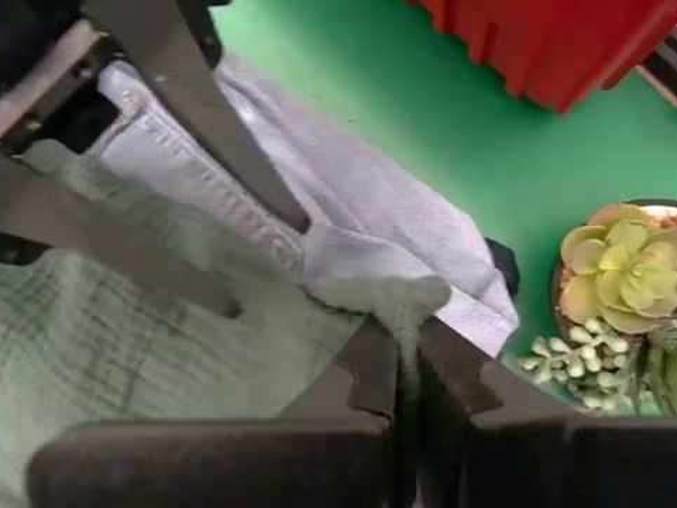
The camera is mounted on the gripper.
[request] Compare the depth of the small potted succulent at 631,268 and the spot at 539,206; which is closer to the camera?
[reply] The small potted succulent at 631,268.
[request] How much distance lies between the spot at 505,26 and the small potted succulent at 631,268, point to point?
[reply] 140mm.
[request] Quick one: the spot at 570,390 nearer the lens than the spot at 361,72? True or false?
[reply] True.
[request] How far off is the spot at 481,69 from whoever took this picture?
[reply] 316mm.
